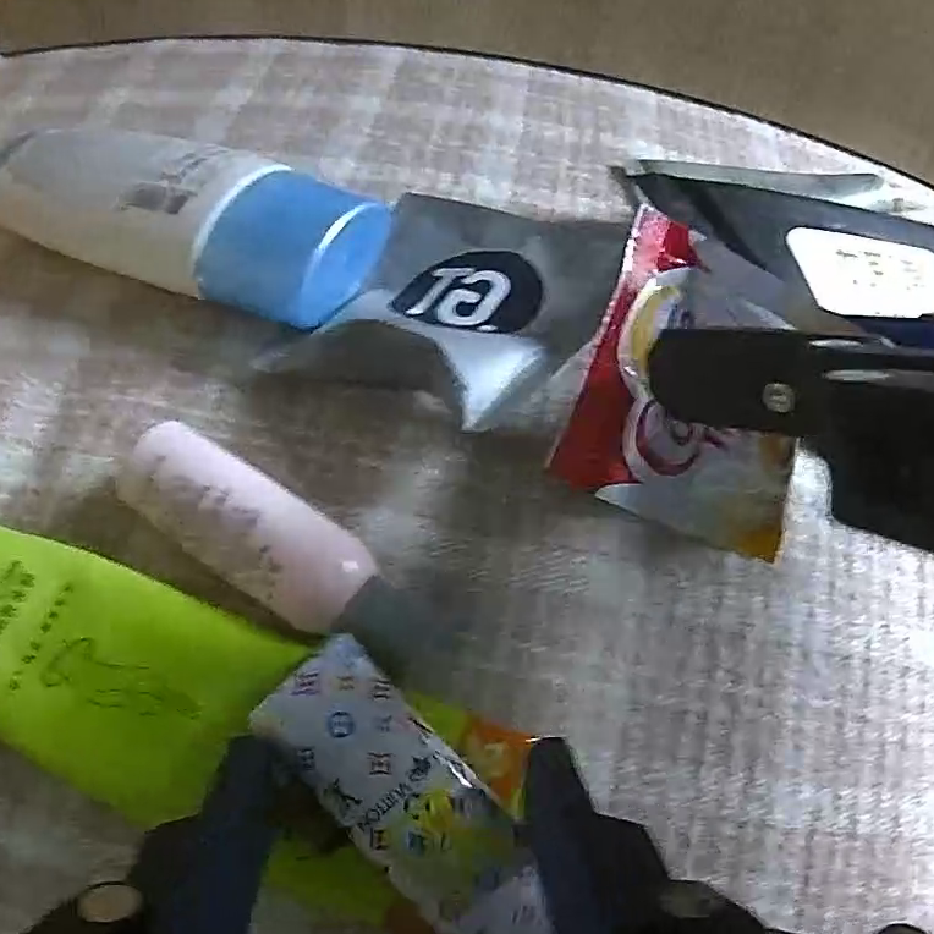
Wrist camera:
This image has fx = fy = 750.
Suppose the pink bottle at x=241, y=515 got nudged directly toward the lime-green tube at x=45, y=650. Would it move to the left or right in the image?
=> Left
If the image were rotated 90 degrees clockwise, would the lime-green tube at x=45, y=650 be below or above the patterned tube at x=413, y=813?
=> Above
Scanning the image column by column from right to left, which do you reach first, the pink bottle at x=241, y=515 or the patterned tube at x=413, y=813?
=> The patterned tube
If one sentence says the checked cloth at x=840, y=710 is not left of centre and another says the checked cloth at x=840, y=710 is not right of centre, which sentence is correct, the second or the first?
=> The first
